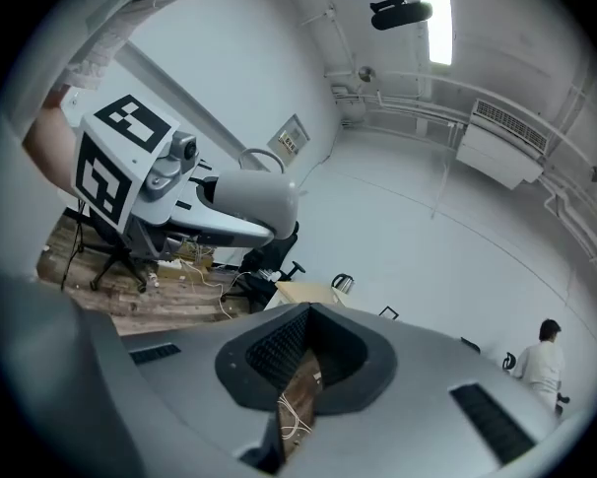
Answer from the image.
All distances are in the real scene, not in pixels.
pixel 181,314 distance from pixel 373,149:
9.4 ft
nearer the camera, pixel 340,247 or pixel 222,311:
pixel 222,311
viewer distance to pixel 181,314:
3.0 ft
